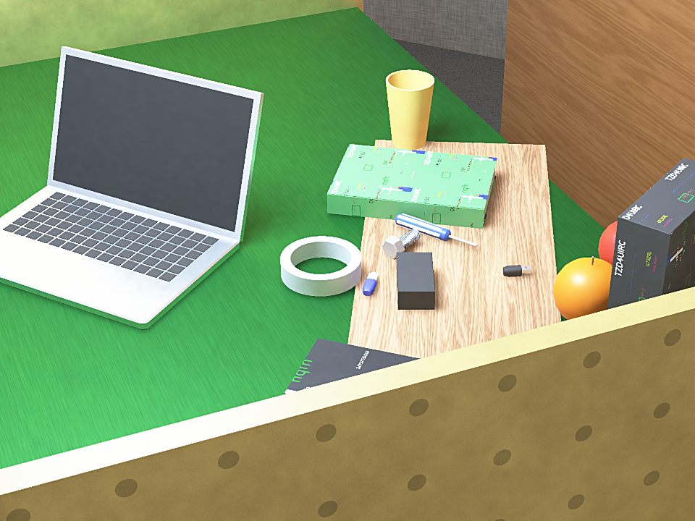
Find the distance between the laptop near (134, 189) and the point at (631, 39).
=> 89 cm.
Checking: how far is the cup near (409, 107) from my camera right now?
=> 190 cm.
Find the real distance, not the image one, between the point at (59, 98) and the book near (413, 185).
=> 49 cm.
Give me the depth of the point at (631, 39).
=> 219 cm.
Range to the point at (106, 215)?
=> 178 cm.
Tell which is farther away: the box near (415, 281) or the point at (36, 90).
=> The point at (36, 90).
Work out whether the point at (59, 98) or the point at (45, 97) is the more distant one.
=> The point at (45, 97).
Which has the larger depth value, the book near (413, 185) or the point at (429, 372)?
=> The book near (413, 185).
